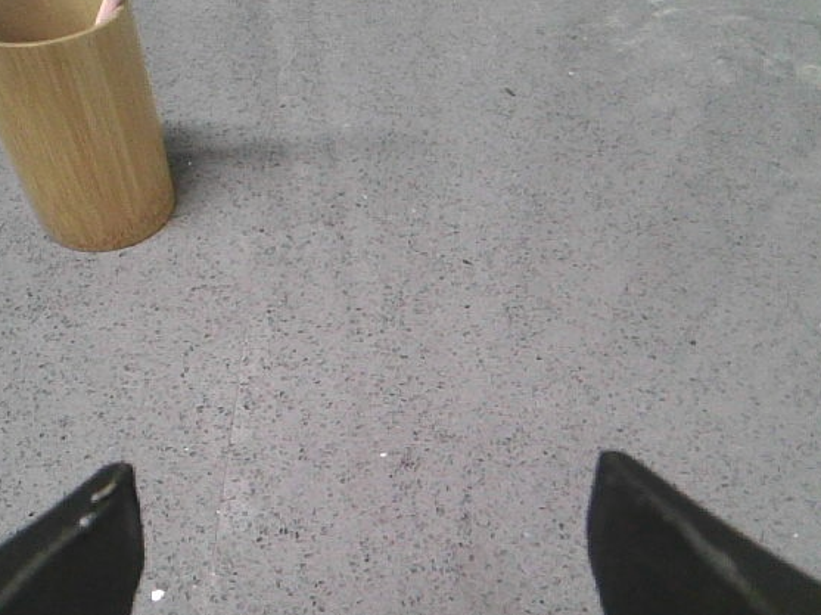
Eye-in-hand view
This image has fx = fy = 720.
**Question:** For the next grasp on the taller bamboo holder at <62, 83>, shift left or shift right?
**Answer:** Left!

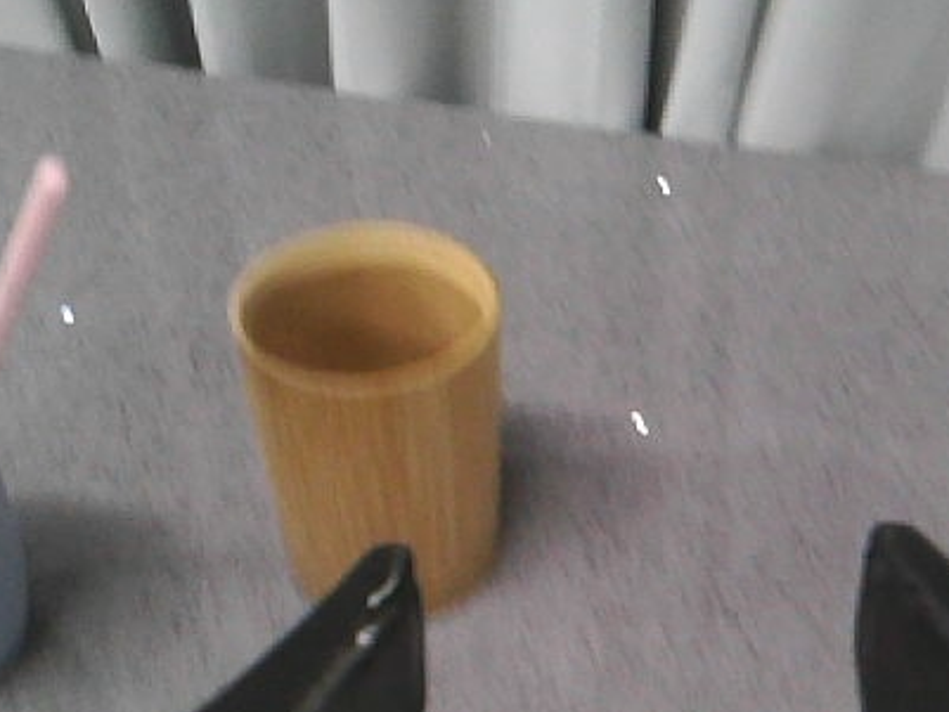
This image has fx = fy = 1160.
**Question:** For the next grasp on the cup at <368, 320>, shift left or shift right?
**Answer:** Left!

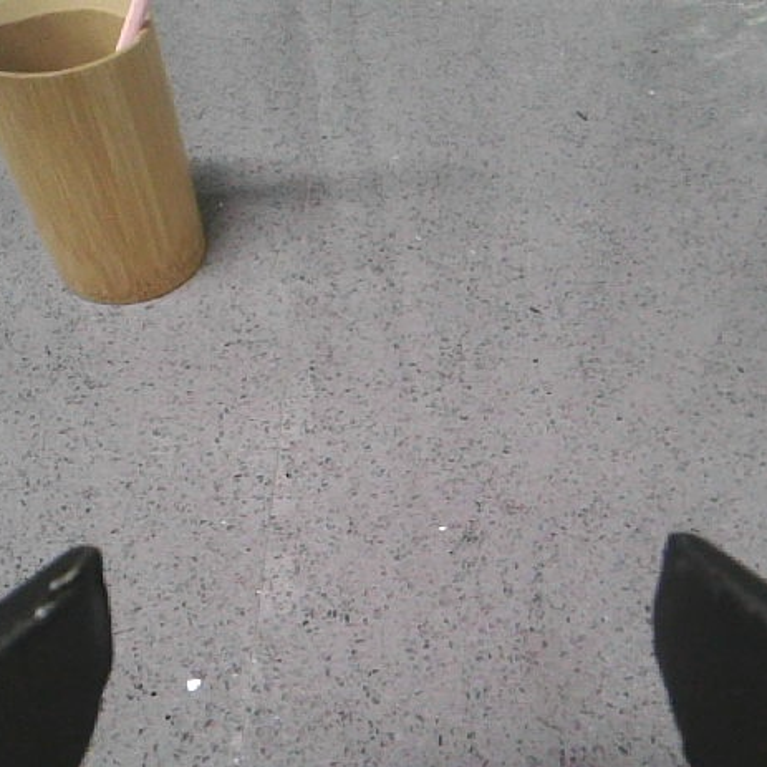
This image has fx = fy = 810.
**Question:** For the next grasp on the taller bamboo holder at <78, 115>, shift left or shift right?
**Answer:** Left!

